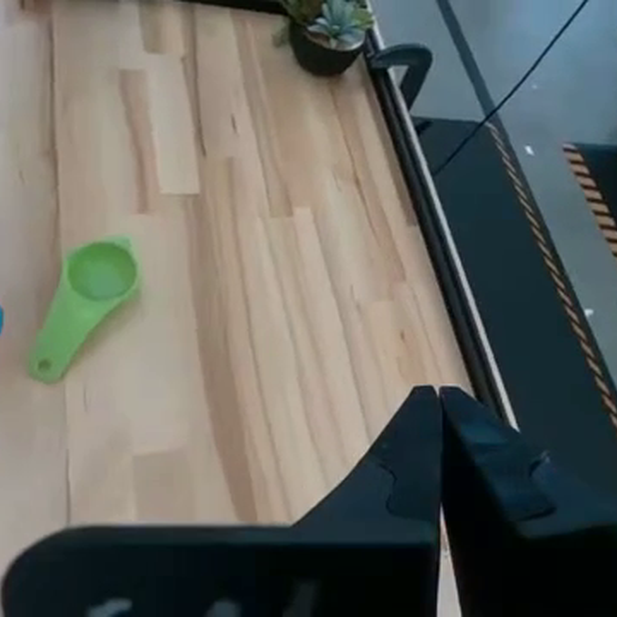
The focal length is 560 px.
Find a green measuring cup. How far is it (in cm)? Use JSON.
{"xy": [101, 280], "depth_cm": 49.9}
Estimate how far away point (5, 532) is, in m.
0.41
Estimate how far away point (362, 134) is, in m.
0.73
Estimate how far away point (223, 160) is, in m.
0.63
